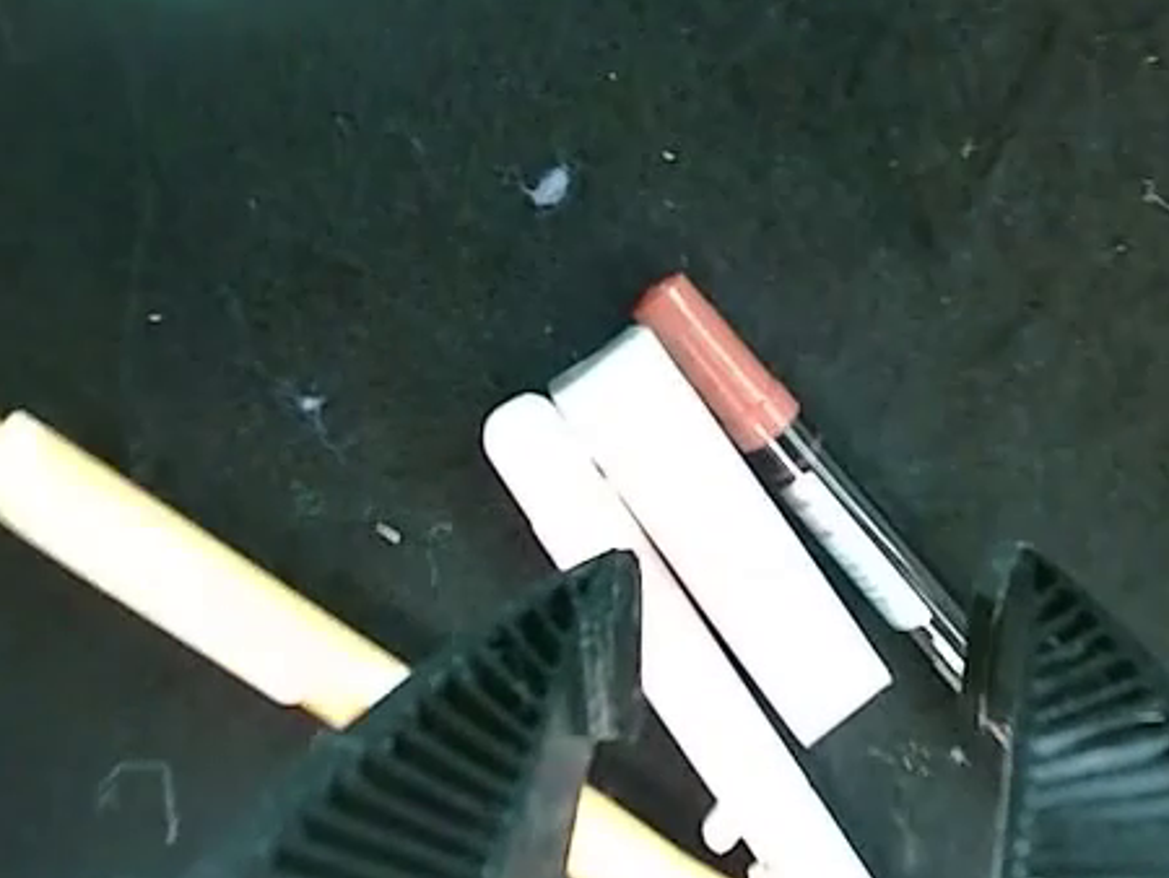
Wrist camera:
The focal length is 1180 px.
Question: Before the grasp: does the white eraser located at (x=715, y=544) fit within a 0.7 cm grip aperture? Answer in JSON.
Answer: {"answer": false}

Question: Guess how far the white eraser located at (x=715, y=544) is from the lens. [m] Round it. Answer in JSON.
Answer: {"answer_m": 0.17}

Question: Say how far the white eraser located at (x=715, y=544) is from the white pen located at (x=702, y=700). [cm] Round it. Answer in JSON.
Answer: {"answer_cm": 2}

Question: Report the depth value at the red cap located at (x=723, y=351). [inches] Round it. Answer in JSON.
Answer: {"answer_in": 7}

